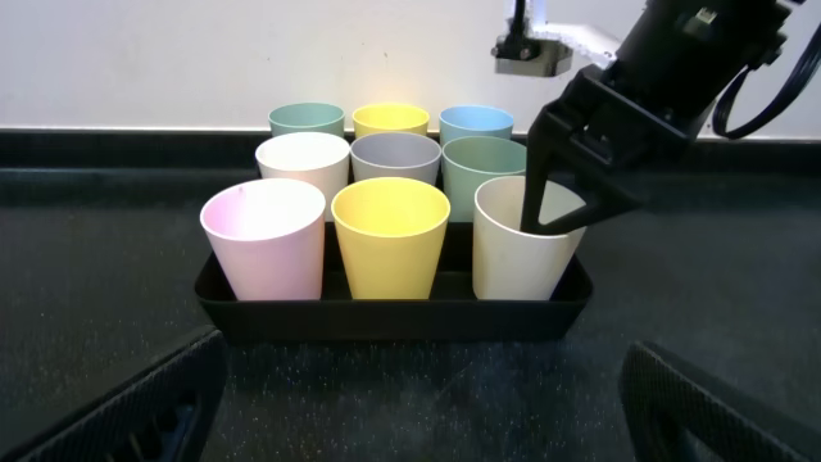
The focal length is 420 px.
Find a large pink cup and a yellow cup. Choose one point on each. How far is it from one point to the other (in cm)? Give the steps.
Large pink cup: at (261, 218), depth ≈ 27.9 cm
Yellow cup: at (391, 211), depth ≈ 29.3 cm
Difference across the image ≈ 8.8 cm
Depth difference = 29.3 - 27.9 = 1.4 cm
Straight-line distance = √(difference across the image² + depth difference²) = √(8.8² + 1.4²) = 8.9 cm
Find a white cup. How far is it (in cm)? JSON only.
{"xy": [520, 258], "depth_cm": 25.3}
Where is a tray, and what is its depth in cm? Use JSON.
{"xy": [452, 316], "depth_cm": 26.2}
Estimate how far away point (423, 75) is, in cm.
44.2
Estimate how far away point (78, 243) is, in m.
0.368
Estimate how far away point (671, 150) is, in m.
0.194
